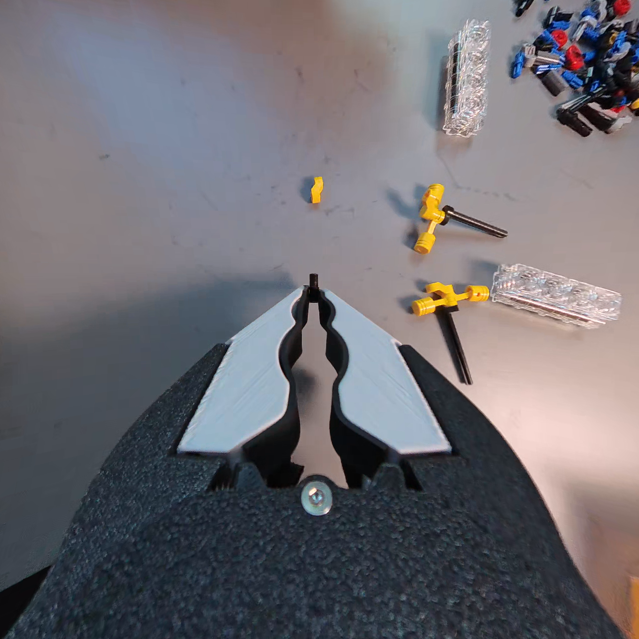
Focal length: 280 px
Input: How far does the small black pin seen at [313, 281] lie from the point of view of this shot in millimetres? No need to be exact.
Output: 149
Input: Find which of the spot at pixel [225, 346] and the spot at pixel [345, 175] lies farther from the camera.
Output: spot at pixel [345, 175]
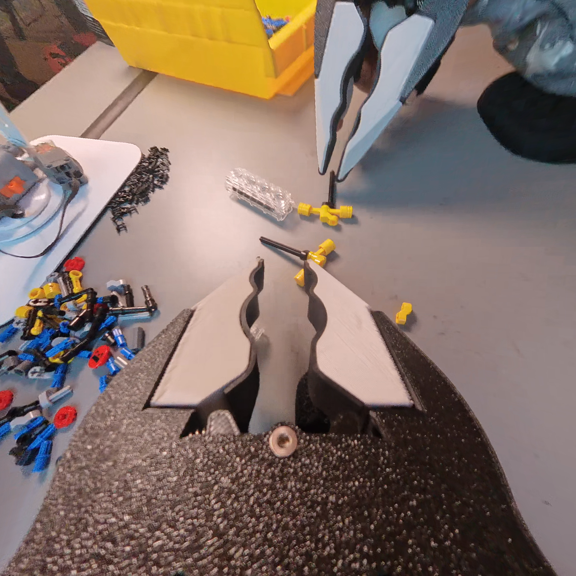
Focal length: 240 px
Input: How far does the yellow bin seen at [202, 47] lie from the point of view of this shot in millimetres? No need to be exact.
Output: 274
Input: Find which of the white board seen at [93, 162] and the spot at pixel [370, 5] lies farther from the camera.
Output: white board seen at [93, 162]
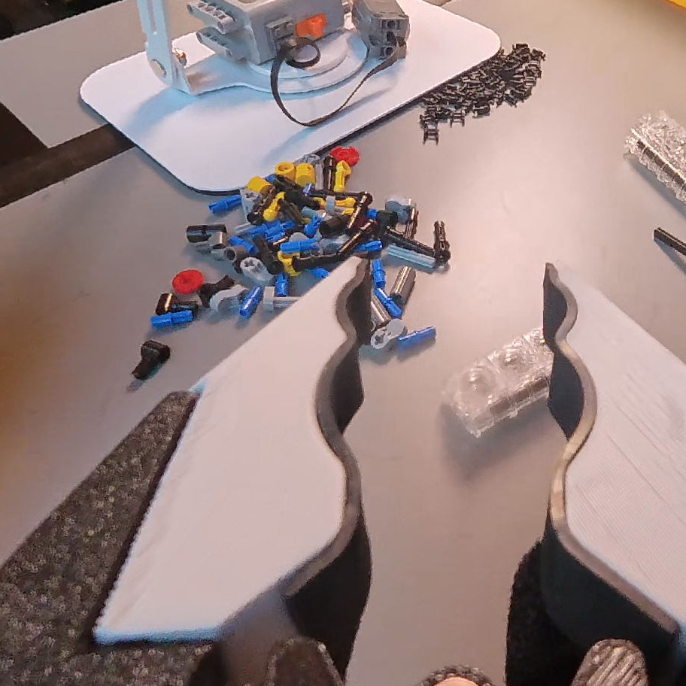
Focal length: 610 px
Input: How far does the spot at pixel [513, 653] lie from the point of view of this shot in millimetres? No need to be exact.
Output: 170
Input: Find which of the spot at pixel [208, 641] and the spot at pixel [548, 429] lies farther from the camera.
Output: spot at pixel [548, 429]
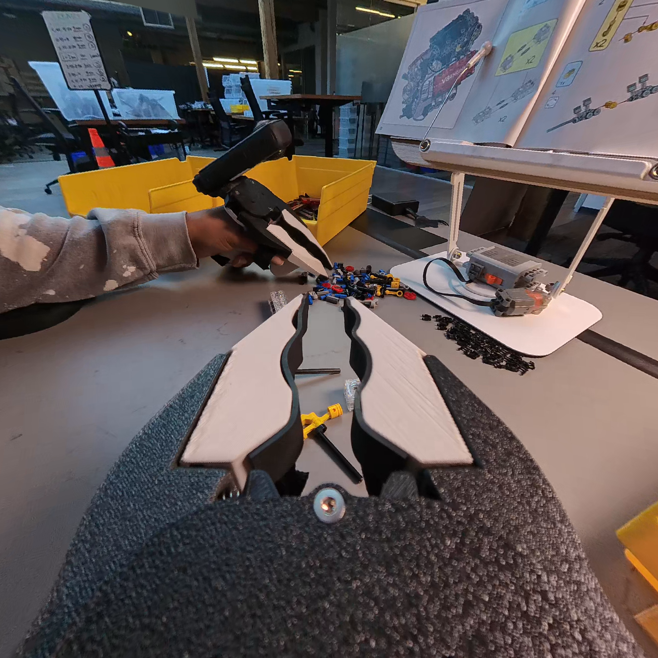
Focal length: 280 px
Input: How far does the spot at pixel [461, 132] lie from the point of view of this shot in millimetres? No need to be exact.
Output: 283
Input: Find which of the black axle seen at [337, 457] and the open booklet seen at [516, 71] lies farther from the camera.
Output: open booklet
